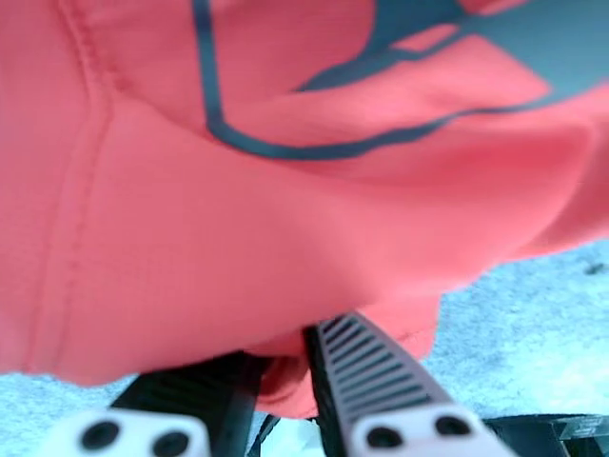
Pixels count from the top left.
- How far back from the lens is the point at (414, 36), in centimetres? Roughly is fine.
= 10
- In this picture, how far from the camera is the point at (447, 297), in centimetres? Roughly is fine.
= 18
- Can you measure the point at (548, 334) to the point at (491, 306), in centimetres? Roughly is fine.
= 4
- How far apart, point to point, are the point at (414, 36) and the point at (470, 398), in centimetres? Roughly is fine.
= 22
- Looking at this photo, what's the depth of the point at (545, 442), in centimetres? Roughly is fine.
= 29
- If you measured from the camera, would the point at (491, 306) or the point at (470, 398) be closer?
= point at (491, 306)
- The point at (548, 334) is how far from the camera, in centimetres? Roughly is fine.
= 20
